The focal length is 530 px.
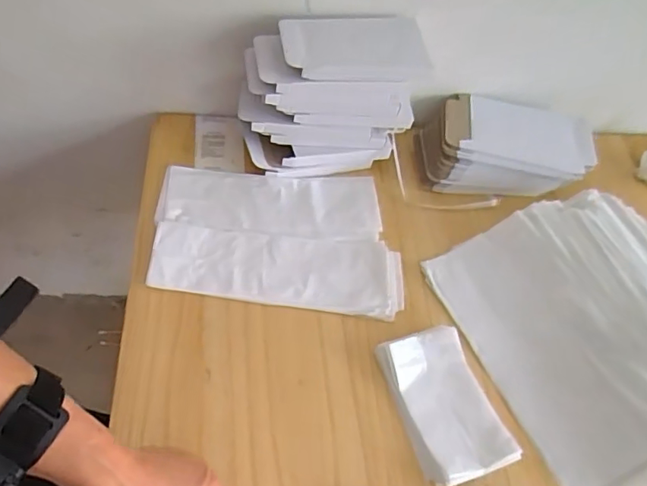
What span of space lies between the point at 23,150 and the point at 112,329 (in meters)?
0.420

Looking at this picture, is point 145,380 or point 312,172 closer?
point 145,380

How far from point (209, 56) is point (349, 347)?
37.7cm

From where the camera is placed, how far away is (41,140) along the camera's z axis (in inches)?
26.64

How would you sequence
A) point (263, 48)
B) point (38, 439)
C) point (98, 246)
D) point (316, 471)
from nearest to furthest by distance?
point (38, 439) < point (316, 471) < point (263, 48) < point (98, 246)

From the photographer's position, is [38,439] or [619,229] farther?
[619,229]

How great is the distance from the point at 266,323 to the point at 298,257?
8.3 centimetres

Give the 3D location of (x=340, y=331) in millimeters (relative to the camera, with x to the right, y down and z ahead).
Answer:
(15, 87, 540)

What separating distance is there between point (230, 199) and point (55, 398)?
0.318m

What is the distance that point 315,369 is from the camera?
51.5 centimetres

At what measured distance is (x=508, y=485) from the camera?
0.484m

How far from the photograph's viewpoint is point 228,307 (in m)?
0.535

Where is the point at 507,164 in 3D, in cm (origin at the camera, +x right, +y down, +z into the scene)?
(21.6, -9.5, 64.8)

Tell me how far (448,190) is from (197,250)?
308 millimetres

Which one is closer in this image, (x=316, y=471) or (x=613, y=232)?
(x=316, y=471)

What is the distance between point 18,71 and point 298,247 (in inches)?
15.53

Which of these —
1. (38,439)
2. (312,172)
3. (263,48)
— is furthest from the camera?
(312,172)

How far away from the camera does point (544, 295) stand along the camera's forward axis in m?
0.564

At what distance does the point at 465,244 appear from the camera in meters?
0.608

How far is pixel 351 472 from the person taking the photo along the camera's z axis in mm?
467

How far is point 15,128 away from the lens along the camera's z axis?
2.157ft

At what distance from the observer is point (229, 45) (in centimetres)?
60.7

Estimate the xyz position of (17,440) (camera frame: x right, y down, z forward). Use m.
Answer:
(-0.179, 0.116, 0.304)
